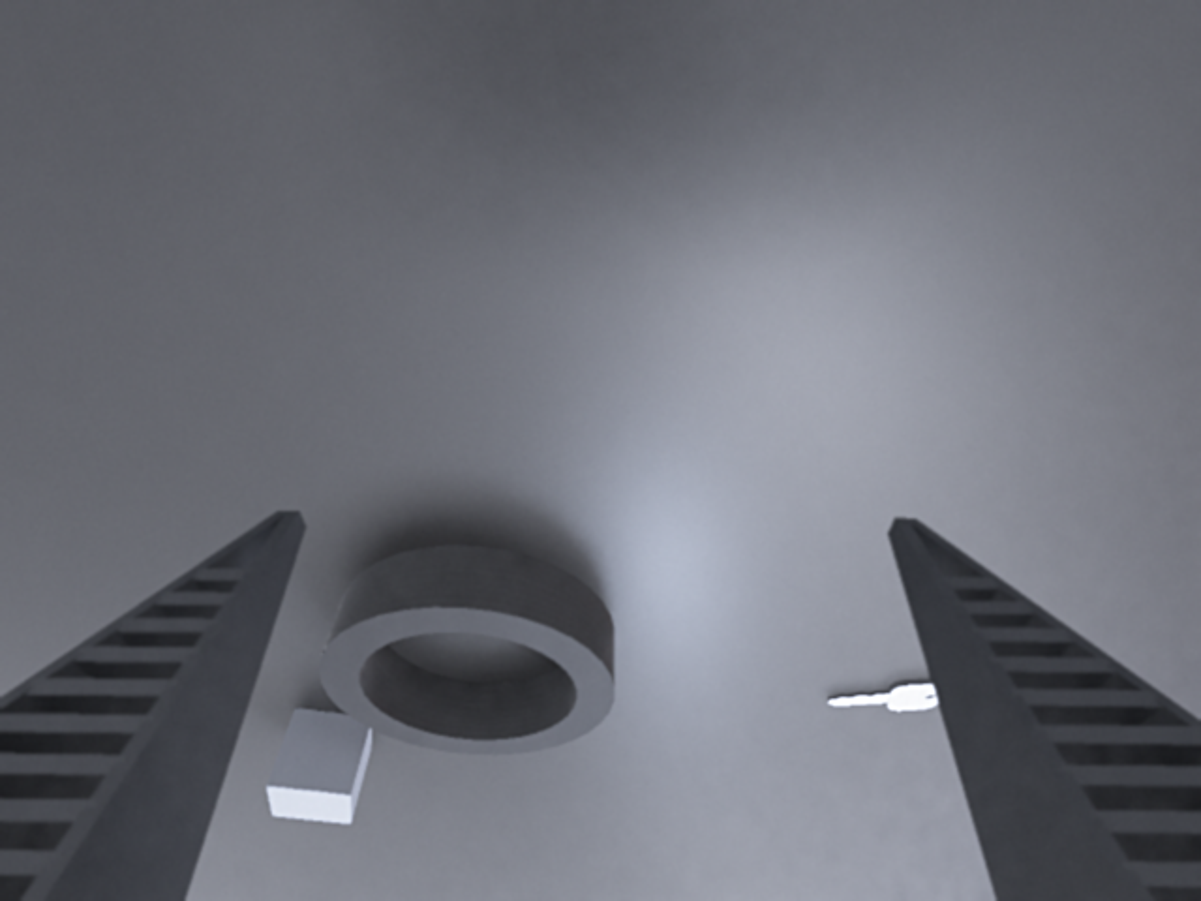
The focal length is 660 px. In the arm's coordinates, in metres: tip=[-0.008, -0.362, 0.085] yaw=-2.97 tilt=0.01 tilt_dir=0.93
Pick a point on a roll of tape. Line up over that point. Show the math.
Roll of tape: pixel (475, 605)
Spot straight below the gripper: (602, 317)
Gap right in the image ≈ -0.037 m
Gap up in the image ≈ -0.086 m
Image right, in the arm's axes = (cos(yaw), sin(yaw)) = (cos(-2.97), sin(-2.97)) = (-0.985, -0.171)
Image up, in the arm's axes = (-sin(yaw), cos(yaw)) = (0.171, -0.985)
Move = gap right × image right + gap up × image up = -0.037 × (-0.985, -0.171) + (-0.086) × (0.171, -0.985) = (0.022, 0.091) m
Target = tip + move = (-0.008, -0.362) + (0.022, 0.091) = (0.014, -0.271) m
Length of the move = √(0.022² + 0.091²) = 0.094 m
Lined up before the move (within 0.02 m)? 0.094 ≥ 0.02, so no
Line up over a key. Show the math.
Key: pixel (894, 695)
Spot straight below the gripper: (602, 317)
Gap right in the image ≈ 0.122 m
Gap up in the image ≈ -0.172 m
Image right, in the arm's axes = (cos(yaw), sin(yaw)) = (cos(-2.97), sin(-2.97)) = (-0.985, -0.171)
Image up, in the arm's axes = (-sin(yaw), cos(yaw)) = (0.171, -0.985)
Move = gap right × image right + gap up × image up = 0.122 × (-0.985, -0.171) + (-0.172) × (0.171, -0.985) = (-0.150, 0.149) m
Target = tip + move = (-0.008, -0.362) + (-0.150, 0.149) = (-0.158, -0.213) m
Length of the move = √((-0.150)² + 0.149²) = 0.211 m
Lined up before the move (within 0.02 m)? 0.211 ≥ 0.02, so no
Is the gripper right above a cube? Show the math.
Cube: pixel (319, 766)
Spot straight below the gripper: (602, 317)
Gap right in the image ≈ -0.116 m
Gap up in the image ≈ -0.204 m
Image right, in the arm's axes = (cos(yaw), sin(yaw)) = (cos(-2.97), sin(-2.97)) = (-0.985, -0.171)
Image up, in the arm's axes = (-sin(yaw), cos(yaw)) = (0.171, -0.985)
Move = gap right × image right + gap up × image up = -0.116 × (-0.985, -0.171) + (-0.204) × (0.171, -0.985) = (0.079, 0.221) m
Target = tip + move = (-0.008, -0.362) + (0.079, 0.221) = (0.071, -0.141) m
Length of the move = √(0.079² + 0.221²) = 0.235 m
Lined up (within 0.02 m)? 0.235 ≥ 0.02, so no
